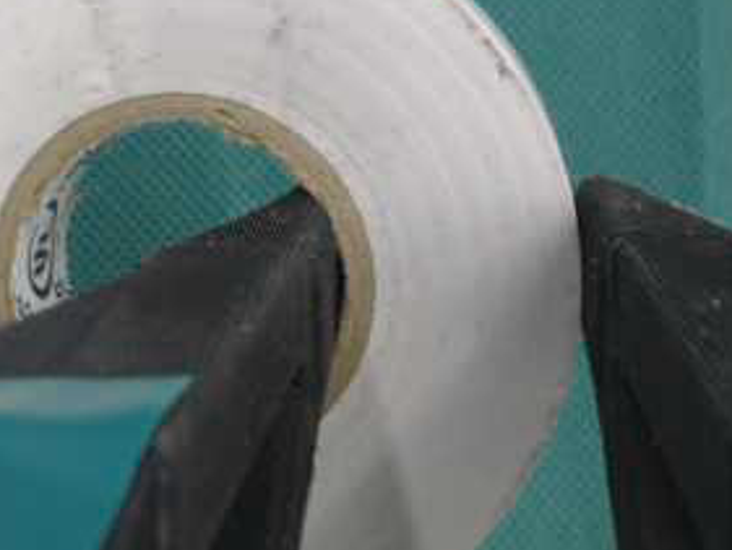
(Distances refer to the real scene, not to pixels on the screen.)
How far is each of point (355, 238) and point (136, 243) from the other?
76 mm

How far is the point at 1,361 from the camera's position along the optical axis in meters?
0.111

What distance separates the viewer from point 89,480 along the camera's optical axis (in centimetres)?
9.4

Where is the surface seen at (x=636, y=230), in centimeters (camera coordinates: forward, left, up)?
(13.8, -2.3, 0.4)

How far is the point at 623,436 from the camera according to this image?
142 mm

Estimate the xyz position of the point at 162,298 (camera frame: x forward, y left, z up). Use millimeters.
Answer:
(126, 15, -2)

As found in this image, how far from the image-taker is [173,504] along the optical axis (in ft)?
0.323

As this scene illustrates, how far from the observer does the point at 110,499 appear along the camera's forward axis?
0.094 metres

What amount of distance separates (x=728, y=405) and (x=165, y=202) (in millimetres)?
129

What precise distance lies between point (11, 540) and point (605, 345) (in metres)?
0.071

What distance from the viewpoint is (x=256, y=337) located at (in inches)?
4.80

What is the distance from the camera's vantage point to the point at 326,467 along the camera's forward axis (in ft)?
0.499

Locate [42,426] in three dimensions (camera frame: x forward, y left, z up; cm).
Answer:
(9.8, 1.9, -0.9)

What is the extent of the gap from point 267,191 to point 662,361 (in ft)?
0.361

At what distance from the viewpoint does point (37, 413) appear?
100mm

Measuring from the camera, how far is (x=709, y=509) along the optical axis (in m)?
0.103

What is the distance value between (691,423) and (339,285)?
5.5 cm
